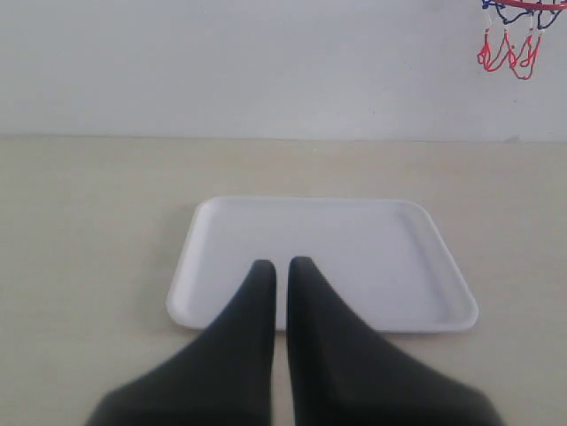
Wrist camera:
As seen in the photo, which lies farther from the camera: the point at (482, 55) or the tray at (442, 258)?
point at (482, 55)
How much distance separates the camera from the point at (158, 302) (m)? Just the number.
0.371
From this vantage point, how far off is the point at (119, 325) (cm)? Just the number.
34.9
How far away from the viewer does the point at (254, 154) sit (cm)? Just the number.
62.9
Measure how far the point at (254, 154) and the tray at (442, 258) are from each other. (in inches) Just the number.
12.1
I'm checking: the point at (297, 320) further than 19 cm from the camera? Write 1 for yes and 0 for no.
0
